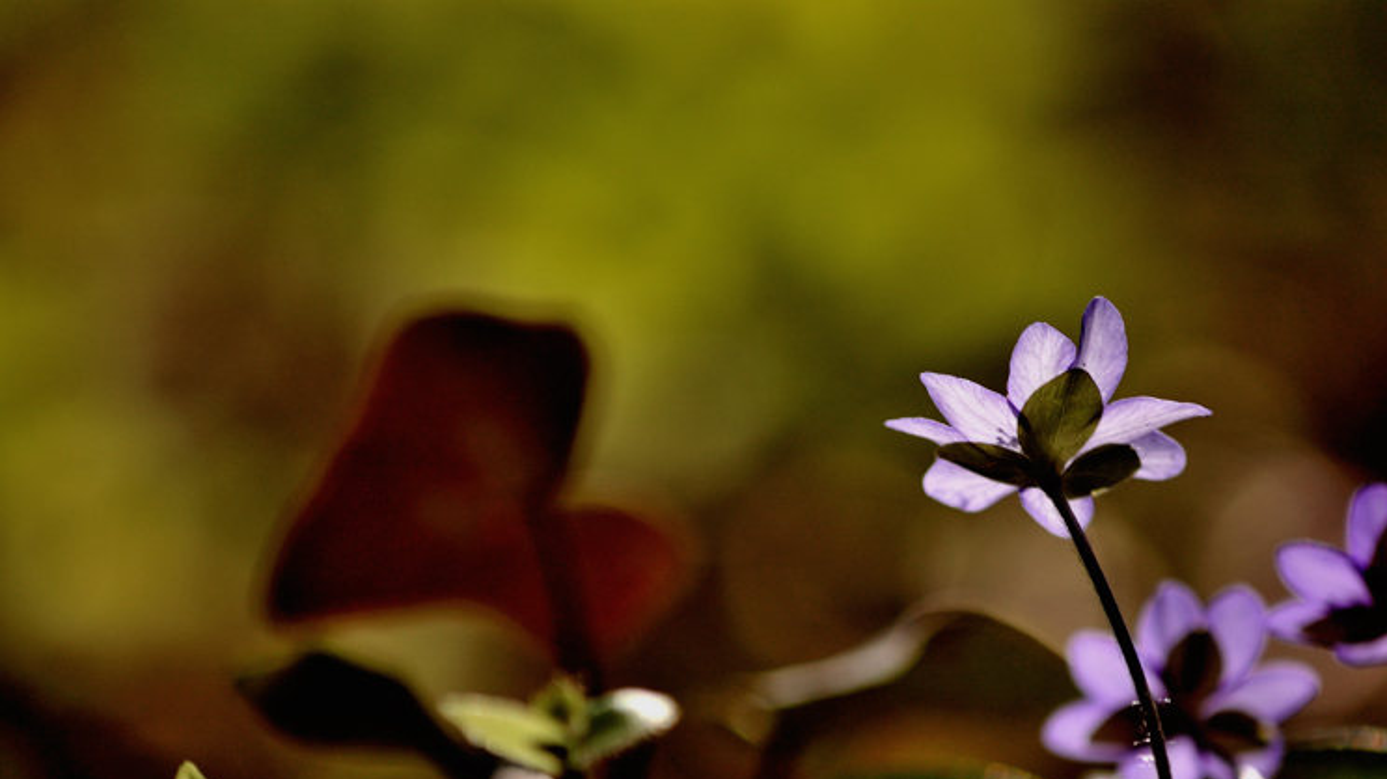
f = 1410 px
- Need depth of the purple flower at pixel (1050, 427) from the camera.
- around 10.0 cm
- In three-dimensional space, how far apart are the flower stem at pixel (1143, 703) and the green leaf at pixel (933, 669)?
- around 4.1 cm
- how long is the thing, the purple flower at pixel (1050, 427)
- around 2.3 cm
